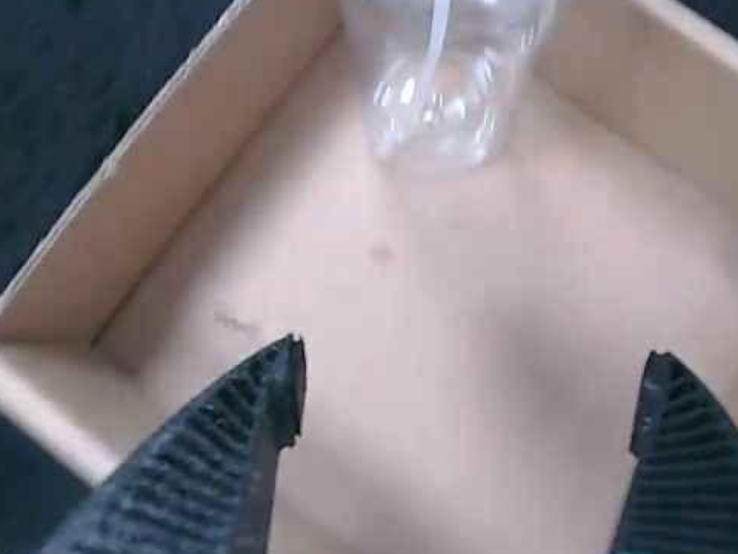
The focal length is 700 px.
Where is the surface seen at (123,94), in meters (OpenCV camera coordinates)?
(-0.071, -0.053, 0.204)

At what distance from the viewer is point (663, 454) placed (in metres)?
0.098

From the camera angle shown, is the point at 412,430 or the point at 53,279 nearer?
the point at 53,279

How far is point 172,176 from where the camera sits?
0.178 metres

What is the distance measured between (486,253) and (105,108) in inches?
4.63

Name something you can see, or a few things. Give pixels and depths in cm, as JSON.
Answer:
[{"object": "box floor", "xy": [402, 310], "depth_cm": 19.5}]

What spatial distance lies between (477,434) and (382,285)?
0.049m

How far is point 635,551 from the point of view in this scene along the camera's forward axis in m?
0.084

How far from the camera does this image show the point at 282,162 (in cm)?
20.1

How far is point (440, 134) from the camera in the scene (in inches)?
7.80

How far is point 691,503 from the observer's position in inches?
3.51

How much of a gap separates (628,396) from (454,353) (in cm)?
4.8

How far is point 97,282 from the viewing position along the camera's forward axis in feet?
0.588

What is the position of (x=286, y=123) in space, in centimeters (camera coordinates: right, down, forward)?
(-2.4, -4.4, 20.2)

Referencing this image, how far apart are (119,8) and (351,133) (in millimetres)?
78

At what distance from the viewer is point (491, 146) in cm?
19.8

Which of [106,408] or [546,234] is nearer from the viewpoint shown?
[106,408]

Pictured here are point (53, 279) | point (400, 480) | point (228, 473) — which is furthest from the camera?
point (400, 480)
